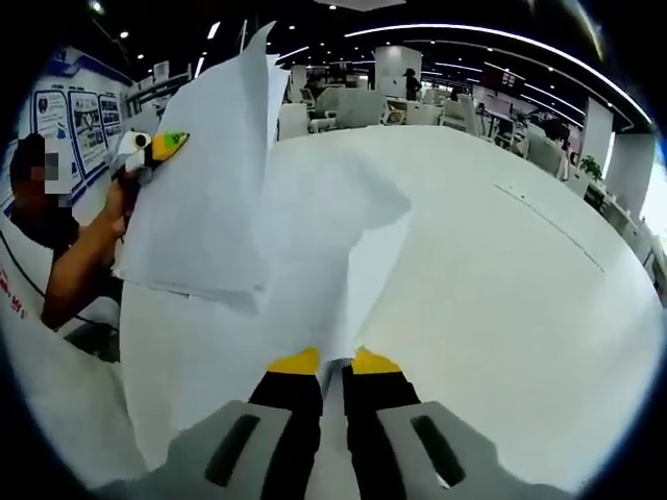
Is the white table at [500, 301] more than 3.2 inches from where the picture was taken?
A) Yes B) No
A
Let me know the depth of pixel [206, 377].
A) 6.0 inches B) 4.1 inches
B
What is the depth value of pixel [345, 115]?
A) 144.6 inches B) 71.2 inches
B
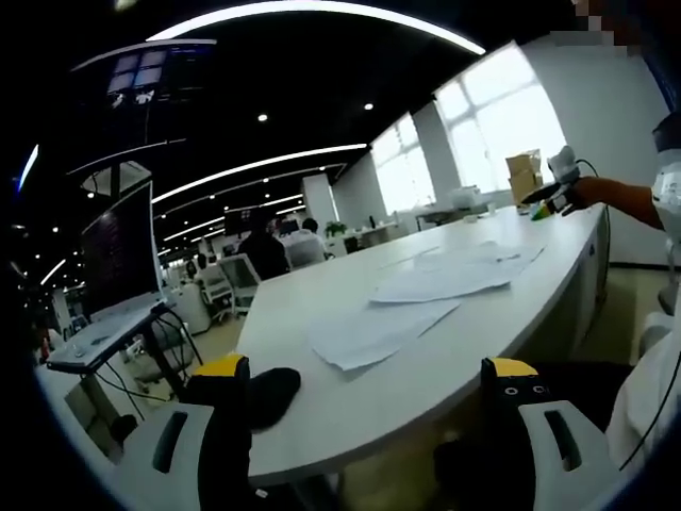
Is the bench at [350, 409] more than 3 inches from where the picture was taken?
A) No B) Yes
B
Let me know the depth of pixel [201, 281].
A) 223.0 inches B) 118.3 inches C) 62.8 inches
B
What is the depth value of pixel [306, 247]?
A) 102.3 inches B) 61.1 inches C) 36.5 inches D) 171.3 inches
A
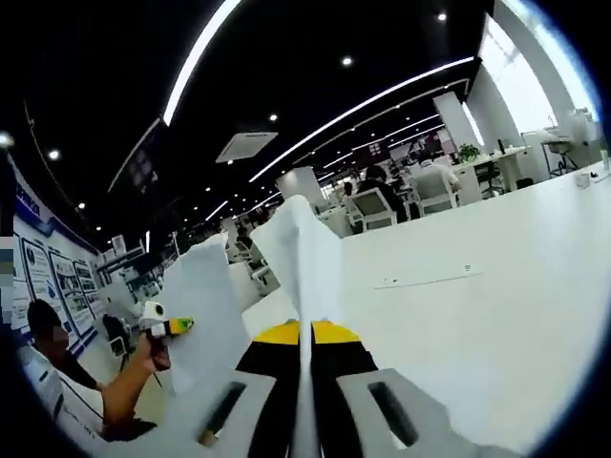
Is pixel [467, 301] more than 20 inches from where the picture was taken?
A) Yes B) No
B
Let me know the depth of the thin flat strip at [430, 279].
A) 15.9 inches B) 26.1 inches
A
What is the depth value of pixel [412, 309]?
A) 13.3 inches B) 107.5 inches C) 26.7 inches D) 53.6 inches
A
